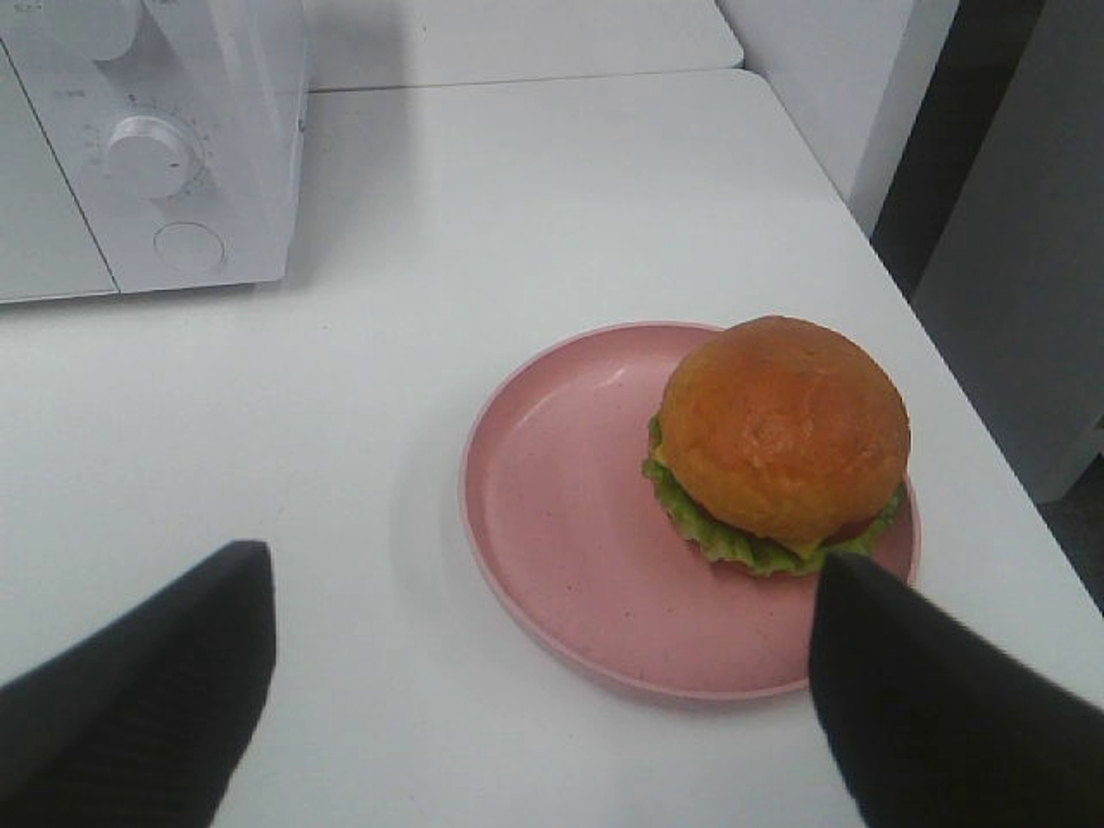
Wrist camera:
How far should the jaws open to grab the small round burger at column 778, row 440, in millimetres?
102 millimetres wide.

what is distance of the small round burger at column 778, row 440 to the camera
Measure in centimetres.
Its depth is about 31.4 centimetres.

